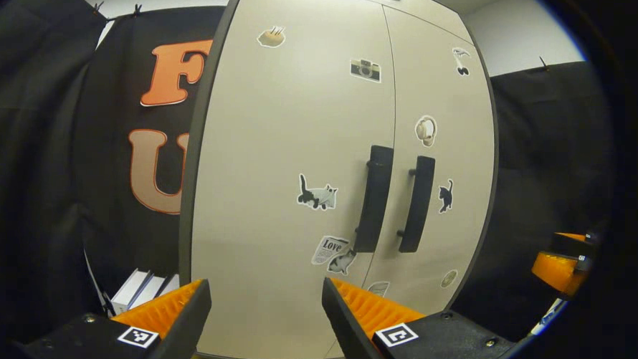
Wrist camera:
Work out which of point (x=90, y=187) and the tall pale cabinet seen at (x=306, y=183) is closer to the camera. tall pale cabinet seen at (x=306, y=183)
Which lies at a shorter distance from the camera: point (x=167, y=30) or point (x=372, y=225)? point (x=372, y=225)
Report the depth value at point (x=360, y=263). Use mm. Digits only. 348
which one is more distant point (x=273, y=299) or point (x=87, y=116) point (x=87, y=116)
I want to know how far point (x=255, y=77) is from the camera. Use mm. Digits only. 292
Could you work out the distance between the tall pale cabinet seen at (x=306, y=183) and point (x=167, y=30)? Use mm. Digits only. 997
